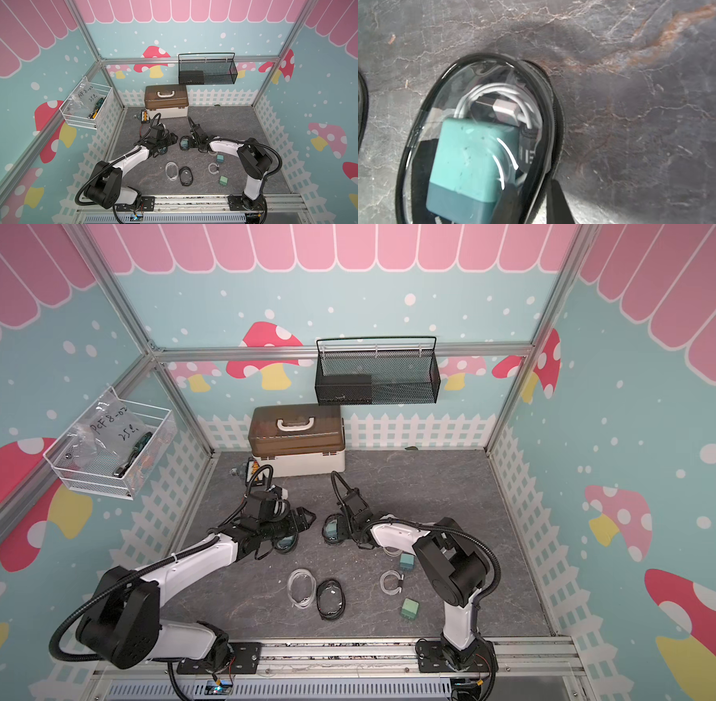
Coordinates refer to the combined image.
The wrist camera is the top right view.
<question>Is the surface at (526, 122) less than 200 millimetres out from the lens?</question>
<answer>yes</answer>
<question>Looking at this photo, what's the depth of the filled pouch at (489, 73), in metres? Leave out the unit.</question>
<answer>0.109</answer>
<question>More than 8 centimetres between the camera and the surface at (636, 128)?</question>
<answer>yes</answer>
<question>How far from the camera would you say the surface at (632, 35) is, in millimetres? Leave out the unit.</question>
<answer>122</answer>
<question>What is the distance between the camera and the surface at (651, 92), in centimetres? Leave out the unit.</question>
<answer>12.2</answer>
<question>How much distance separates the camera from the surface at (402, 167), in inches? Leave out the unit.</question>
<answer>4.6</answer>
